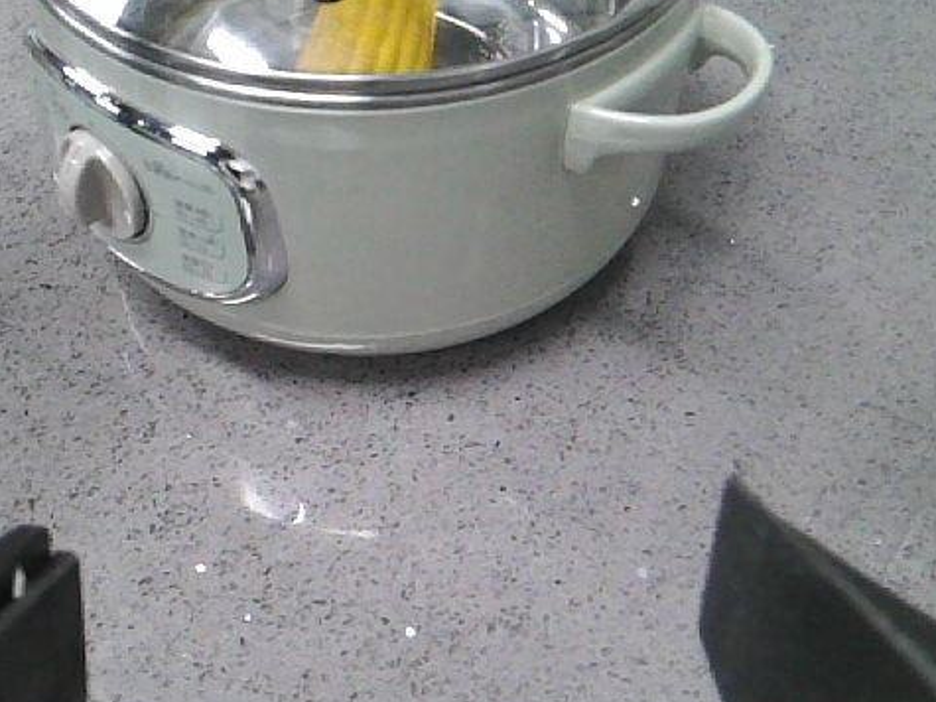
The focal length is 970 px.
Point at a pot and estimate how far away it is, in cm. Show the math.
Pixel: (324, 192)
Edge pixels: (46, 112), (745, 112)
Apparent span = 745 − 46 = 699 px
Real span ≈ 22.2 cm
Distance = focal length × real span / apparent span = 970 × 22.2 / 699 = 30.8 cm
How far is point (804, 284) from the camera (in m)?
0.401
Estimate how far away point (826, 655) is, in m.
0.088
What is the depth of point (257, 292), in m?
0.323
